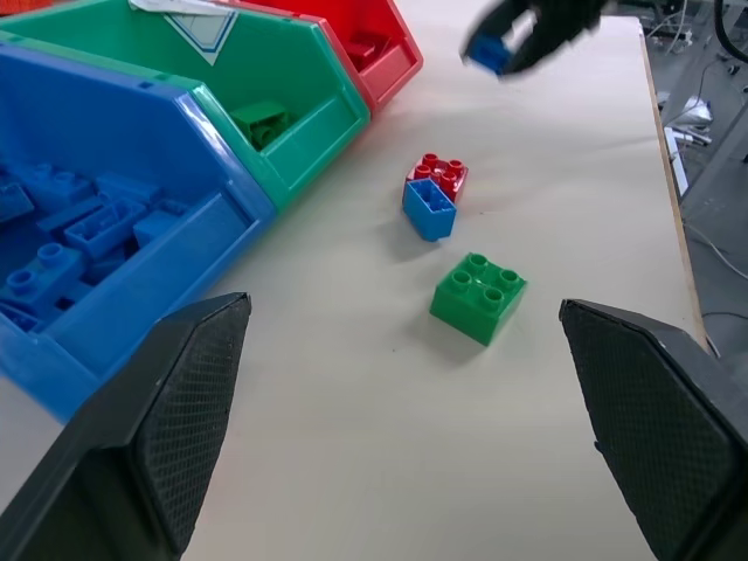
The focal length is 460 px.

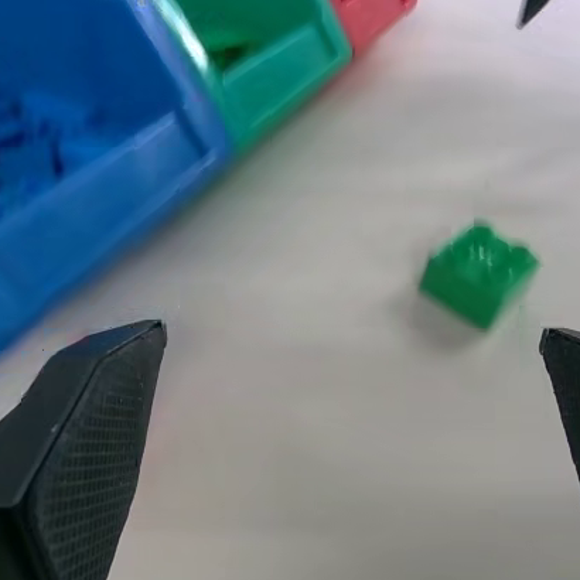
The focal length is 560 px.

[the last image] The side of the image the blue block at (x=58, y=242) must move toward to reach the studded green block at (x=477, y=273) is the right.
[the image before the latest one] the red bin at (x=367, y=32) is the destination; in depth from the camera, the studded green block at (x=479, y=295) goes farther
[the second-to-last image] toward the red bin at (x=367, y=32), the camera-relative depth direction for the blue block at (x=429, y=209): farther
